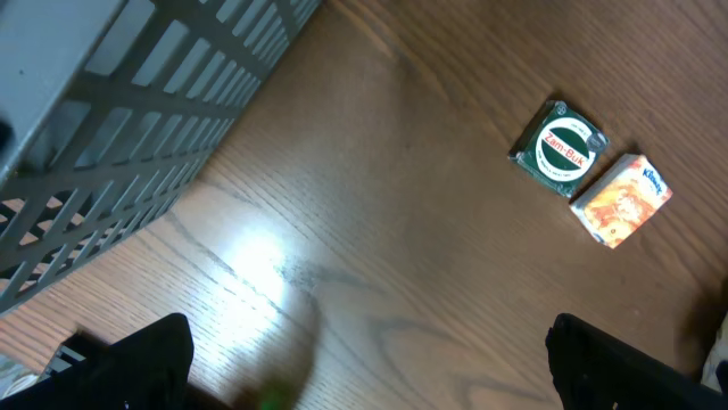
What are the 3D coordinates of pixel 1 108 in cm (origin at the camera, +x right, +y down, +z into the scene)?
(-7.0, -1.9, 7.1)

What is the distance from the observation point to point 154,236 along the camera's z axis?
346mm

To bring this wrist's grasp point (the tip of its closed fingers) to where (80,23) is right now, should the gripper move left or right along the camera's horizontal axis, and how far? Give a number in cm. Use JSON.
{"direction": "left", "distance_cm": 5.3}

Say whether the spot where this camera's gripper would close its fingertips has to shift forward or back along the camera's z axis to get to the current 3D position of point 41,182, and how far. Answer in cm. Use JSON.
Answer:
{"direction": "forward", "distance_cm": 2.0}

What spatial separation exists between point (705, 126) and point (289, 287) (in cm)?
43.3

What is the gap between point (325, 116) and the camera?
13.28 inches

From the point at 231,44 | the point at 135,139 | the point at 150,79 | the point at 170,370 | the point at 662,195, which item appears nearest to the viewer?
the point at 170,370

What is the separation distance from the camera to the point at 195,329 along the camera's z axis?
0.361 meters

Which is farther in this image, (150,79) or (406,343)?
(406,343)

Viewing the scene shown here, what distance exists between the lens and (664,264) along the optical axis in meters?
0.373

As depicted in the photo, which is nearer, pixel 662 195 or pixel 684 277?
pixel 662 195

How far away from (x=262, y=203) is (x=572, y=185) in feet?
0.935

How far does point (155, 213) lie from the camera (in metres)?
0.277

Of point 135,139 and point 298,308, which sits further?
point 298,308

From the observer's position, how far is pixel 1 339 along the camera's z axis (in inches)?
13.94

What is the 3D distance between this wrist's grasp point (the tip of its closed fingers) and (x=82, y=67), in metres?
0.086

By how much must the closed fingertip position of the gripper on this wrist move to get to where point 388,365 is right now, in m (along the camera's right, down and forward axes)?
(0.023, 0.128, 0.280)

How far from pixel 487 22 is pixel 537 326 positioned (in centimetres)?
30.0

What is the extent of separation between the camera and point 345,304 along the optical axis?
364 mm

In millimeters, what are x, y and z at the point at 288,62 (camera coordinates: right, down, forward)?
(-70, -129, 329)

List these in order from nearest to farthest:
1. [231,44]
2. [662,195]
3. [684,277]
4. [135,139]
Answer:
[135,139] < [231,44] < [662,195] < [684,277]

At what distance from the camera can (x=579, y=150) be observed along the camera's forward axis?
0.328 metres

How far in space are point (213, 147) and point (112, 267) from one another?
16.5cm

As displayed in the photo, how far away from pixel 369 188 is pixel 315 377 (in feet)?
0.656

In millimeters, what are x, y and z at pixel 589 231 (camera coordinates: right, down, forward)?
(212, 24, 348)

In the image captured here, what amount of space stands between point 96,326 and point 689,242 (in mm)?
598

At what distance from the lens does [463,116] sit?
1.125 feet
